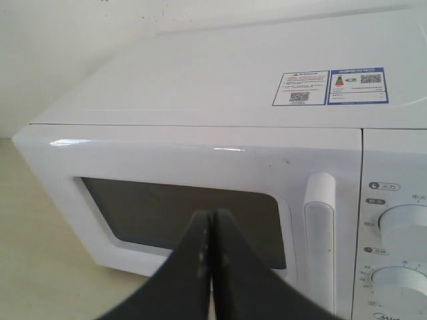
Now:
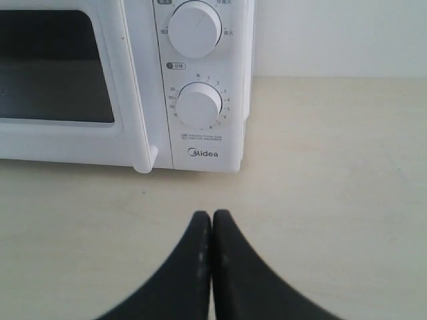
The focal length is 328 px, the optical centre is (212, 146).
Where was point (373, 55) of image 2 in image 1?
out of view
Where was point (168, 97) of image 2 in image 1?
[359, 272]
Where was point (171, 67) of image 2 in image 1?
[370, 251]
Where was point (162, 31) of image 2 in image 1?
[366, 223]
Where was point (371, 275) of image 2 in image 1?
out of view
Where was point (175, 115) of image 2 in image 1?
[366, 286]
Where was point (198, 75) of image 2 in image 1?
[405, 262]
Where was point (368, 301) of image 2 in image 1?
out of view
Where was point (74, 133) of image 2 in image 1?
hidden
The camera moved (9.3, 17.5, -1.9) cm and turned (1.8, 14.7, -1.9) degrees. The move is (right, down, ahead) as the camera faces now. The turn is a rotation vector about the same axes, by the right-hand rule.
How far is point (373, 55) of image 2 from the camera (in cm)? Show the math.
Same point in image 1: out of view, so can't triangulate
Depth: about 58.5 cm
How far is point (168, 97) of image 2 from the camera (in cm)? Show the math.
Same point in image 1: (359, 272)
Lens distortion: small
Without the rotation = (359, 272) rotated by (-1.8, -14.7, 1.9) degrees = (264, 277)
Shift in y = 277 - 97 = 180 px
Pixels from centre = 277 - 146 = 131 px
Depth = (focal length * move down - pixels from centre * move ahead) / shift = (328 * 17.5 - 131 * (-1.9)) / 180 = (5740 - (-248.9)) / 180 = 5988.9 / 180 = 33.3 cm
